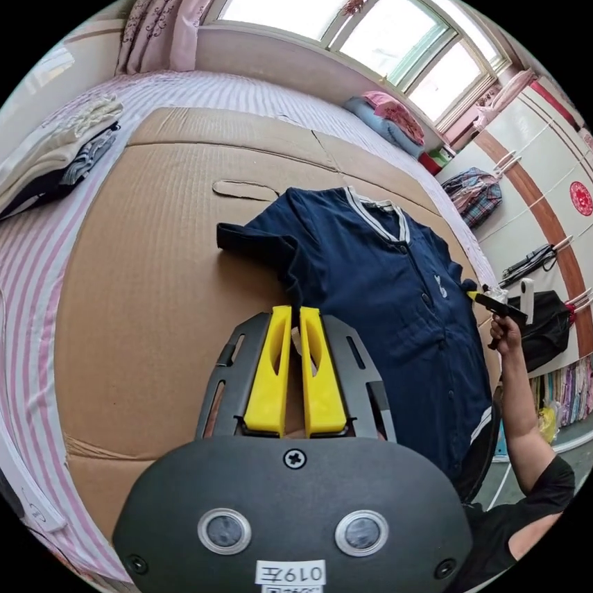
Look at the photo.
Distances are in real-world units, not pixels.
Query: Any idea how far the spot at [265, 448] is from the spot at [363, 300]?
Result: 0.250 meters
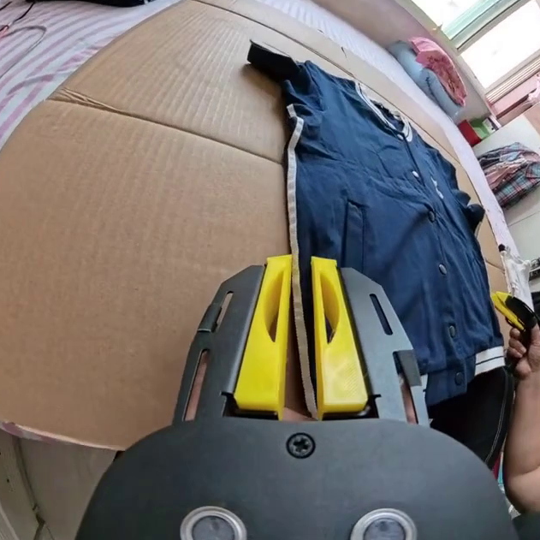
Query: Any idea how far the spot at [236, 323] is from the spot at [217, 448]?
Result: 0.046 meters
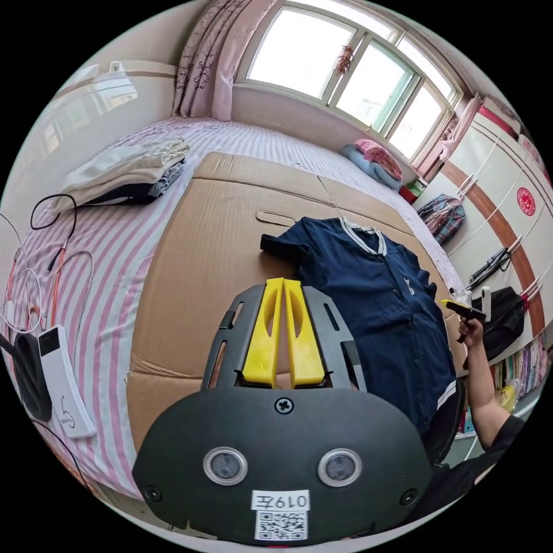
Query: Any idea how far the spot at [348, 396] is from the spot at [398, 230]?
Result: 0.903 meters
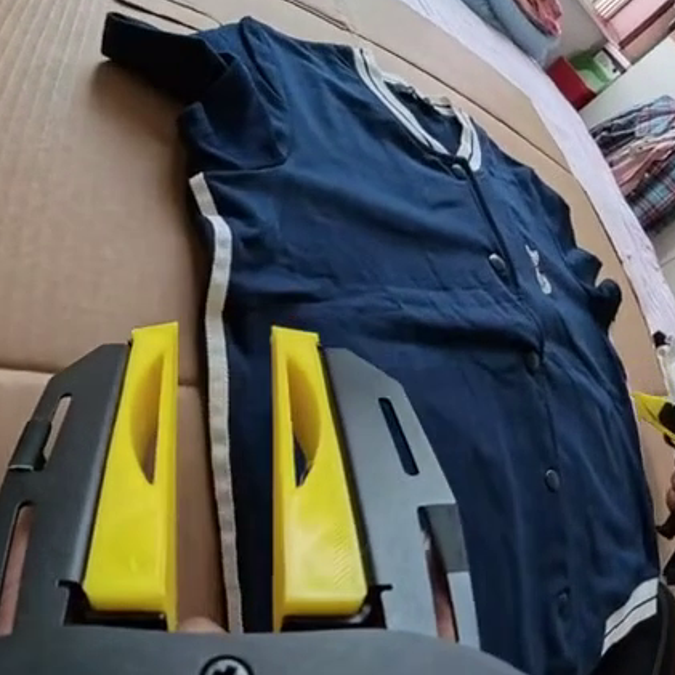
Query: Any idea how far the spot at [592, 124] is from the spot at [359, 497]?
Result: 2.666 meters
